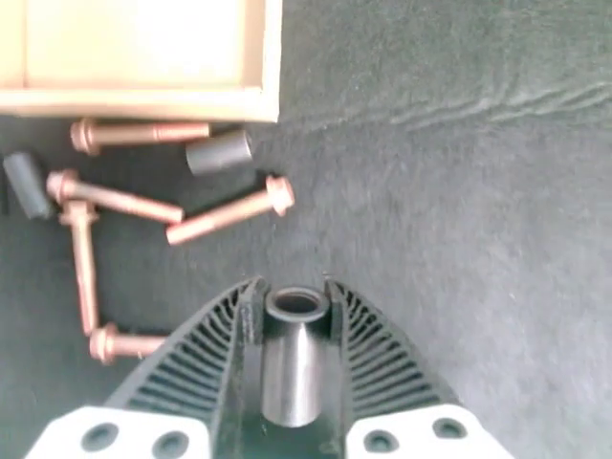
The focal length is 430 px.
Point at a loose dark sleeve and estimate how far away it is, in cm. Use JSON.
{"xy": [218, 152], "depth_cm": 24.0}
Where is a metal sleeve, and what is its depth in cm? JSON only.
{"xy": [289, 359], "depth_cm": 12.0}
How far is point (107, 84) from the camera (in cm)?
24.9
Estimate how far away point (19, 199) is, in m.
0.262
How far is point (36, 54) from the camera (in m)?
0.250
